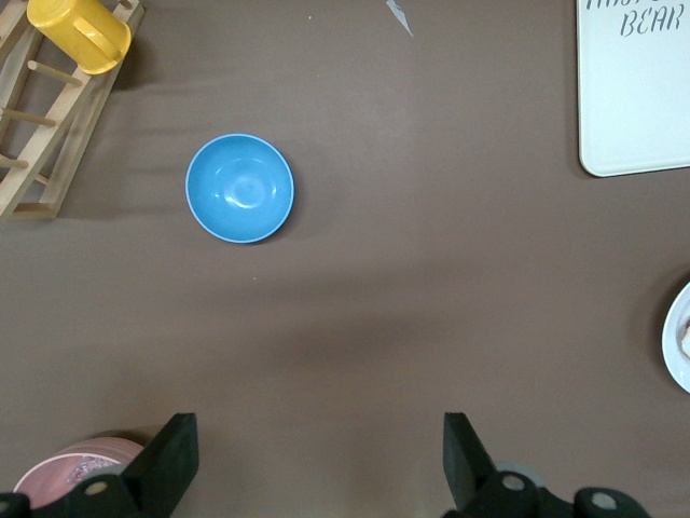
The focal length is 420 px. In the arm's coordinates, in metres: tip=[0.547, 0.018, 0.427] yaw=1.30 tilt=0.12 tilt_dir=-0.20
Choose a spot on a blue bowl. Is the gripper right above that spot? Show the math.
Blue bowl: at (240, 186)
Going straight down, the gripper lands at: (338, 244)
Gap right in the image ≈ -0.128 m
Gap up in the image ≈ 0.084 m
Image right, in the arm's axes = (cos(yaw), sin(yaw)) = (cos(1.30), sin(1.30)) = (0.267, 0.964)
Image up, in the arm's axes = (-sin(yaw), cos(yaw)) = (-0.964, 0.267)
Move = gap right · image right + gap up · image up = -0.128 · (0.267, 0.964) + 0.084 · (-0.964, 0.267) = (-0.115, -0.101) m
New position = tip + move = (0.547, 0.018) + (-0.115, -0.101) = (0.432, -0.083) m
Distance to move = √((-0.115)² + (-0.101)²) = 0.153 m
Lined up (within 0.02 m)? 0.153 ≥ 0.02, so no
